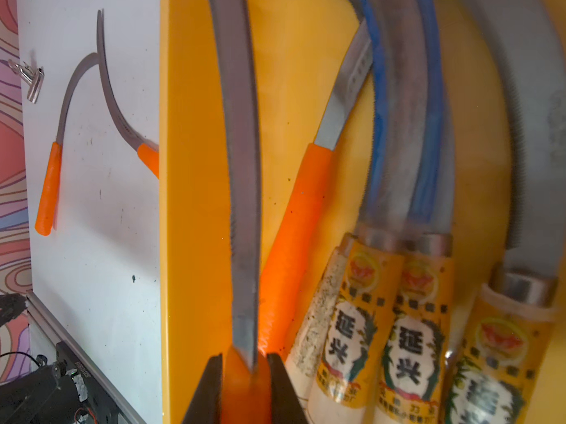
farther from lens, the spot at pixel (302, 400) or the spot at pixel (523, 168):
spot at pixel (302, 400)
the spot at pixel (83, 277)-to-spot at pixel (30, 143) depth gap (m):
0.087
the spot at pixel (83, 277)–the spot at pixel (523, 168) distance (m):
0.461
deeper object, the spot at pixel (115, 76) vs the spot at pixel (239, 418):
spot at pixel (115, 76)
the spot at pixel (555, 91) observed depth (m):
0.106
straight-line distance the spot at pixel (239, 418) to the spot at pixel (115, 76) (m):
0.331
